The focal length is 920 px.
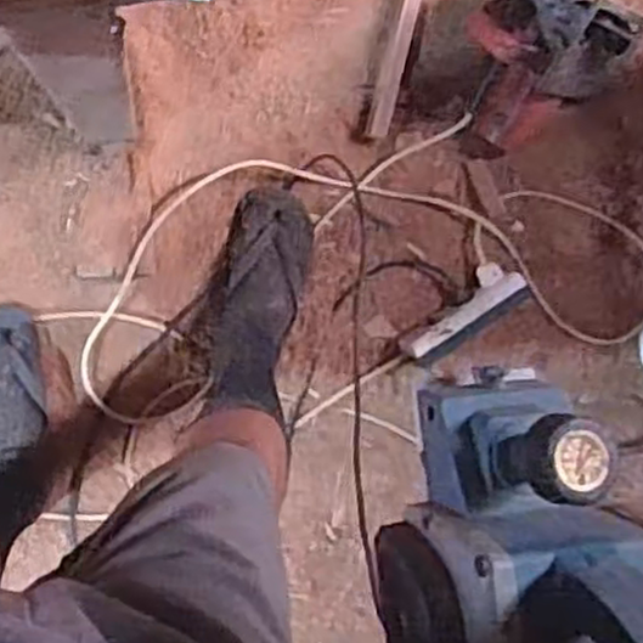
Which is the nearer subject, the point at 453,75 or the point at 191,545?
the point at 191,545

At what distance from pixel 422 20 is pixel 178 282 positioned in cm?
48.7

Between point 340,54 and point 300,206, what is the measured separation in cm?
20.8

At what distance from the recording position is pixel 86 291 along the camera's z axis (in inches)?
44.95

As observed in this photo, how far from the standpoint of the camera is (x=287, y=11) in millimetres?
1151

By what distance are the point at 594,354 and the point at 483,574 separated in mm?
1027

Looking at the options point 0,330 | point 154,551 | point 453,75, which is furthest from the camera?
point 453,75

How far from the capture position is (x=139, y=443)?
4.072 feet

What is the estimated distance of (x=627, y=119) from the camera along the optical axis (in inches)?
50.82

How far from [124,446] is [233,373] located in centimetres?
22.0

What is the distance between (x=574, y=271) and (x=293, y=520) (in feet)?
1.747

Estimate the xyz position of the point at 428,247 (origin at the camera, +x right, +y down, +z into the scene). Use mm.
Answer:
(144, -105, 1300)

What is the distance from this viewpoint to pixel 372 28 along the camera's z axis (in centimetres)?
120.5

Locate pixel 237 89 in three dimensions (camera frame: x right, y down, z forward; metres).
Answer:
(-0.107, -0.296, 1.152)

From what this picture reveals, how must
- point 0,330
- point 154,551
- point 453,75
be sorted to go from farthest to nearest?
point 453,75 → point 0,330 → point 154,551

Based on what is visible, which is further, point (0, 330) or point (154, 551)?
point (0, 330)

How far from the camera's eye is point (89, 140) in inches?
40.30

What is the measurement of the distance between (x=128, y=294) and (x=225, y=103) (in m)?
0.274

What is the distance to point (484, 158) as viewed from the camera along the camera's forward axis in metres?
1.286

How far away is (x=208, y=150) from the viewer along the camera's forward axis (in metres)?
1.158

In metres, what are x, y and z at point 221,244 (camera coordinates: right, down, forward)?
(-0.132, -0.101, 1.197)

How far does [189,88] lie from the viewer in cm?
111.3

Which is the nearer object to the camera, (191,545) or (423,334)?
(191,545)
